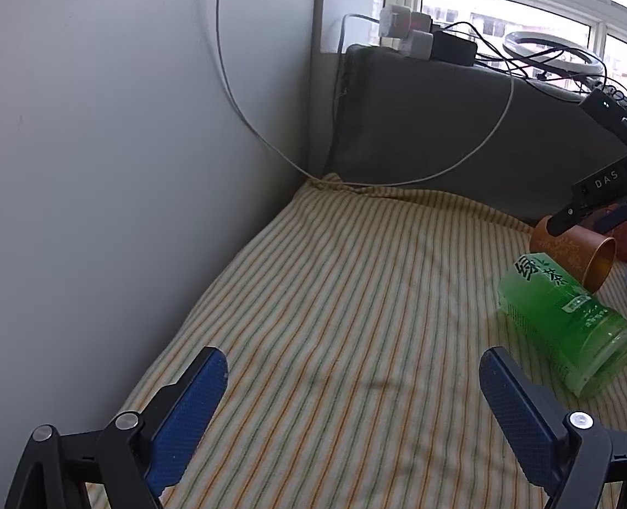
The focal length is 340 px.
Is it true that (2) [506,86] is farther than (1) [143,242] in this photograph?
Yes

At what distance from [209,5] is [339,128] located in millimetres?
273

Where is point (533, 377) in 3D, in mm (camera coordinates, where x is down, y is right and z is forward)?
(91, 157, 196)

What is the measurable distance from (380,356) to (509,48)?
0.710 metres

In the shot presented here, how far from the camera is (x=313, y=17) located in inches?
15.99

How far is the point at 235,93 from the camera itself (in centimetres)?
30.9

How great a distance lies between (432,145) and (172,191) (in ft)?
1.083

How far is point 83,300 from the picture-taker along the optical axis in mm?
194

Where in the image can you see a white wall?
[84, 138]

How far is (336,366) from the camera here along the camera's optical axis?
0.700 feet

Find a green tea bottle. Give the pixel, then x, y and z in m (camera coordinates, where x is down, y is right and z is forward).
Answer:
(569, 325), at (0.048, 0.170, 0.175)

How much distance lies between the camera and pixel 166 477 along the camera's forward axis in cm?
6.5

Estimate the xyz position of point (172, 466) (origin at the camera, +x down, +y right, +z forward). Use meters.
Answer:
(0.054, -0.038, 0.070)

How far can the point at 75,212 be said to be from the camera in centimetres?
17.7

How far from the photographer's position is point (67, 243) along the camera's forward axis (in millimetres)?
175

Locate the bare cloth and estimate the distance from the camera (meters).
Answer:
(333,287), 0.283 meters

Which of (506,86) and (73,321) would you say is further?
(506,86)

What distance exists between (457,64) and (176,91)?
35.3 centimetres

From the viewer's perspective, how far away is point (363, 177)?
0.474 metres

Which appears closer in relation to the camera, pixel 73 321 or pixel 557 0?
pixel 73 321
